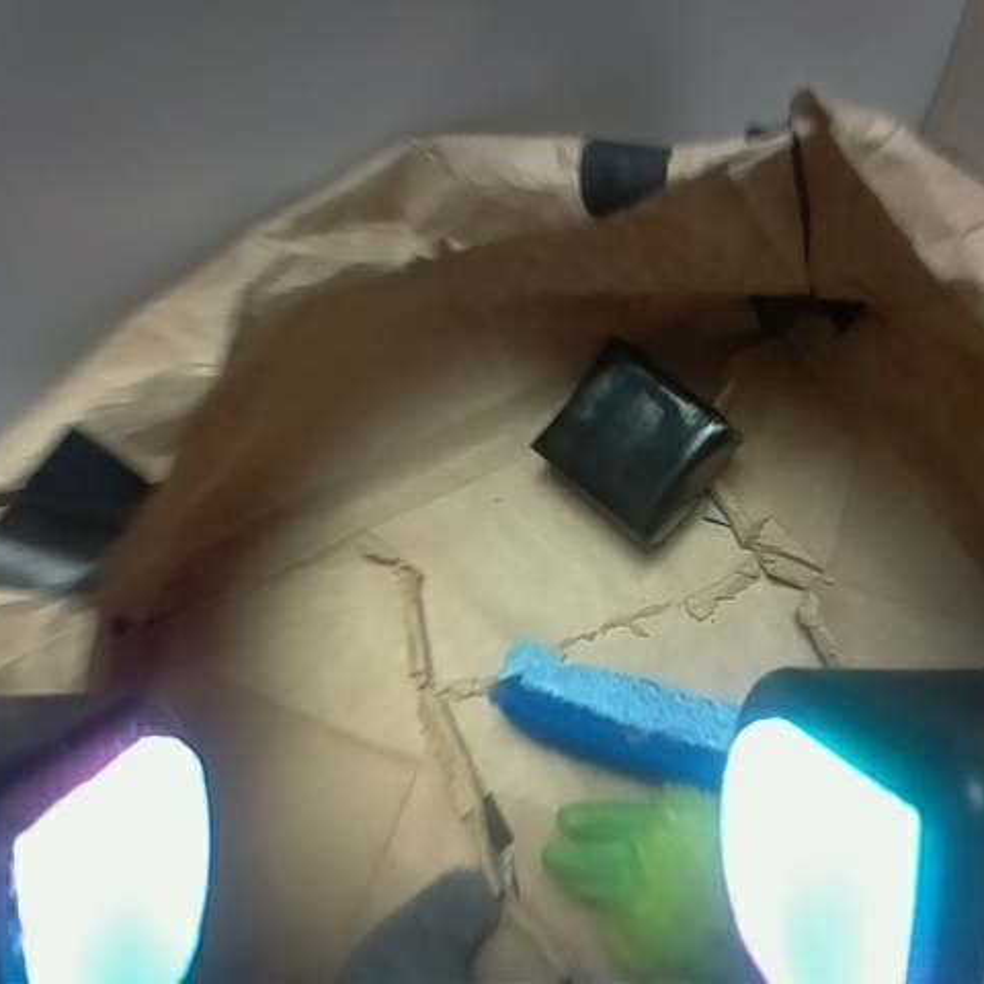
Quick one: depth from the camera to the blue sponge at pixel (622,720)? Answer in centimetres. I'd say 16.4 centimetres.
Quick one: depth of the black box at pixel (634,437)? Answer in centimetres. I'd say 19.4 centimetres.
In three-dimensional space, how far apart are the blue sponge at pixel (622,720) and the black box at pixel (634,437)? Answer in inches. 3.1 inches
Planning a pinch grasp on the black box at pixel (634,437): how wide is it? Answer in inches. I'd put it at 1.9 inches.
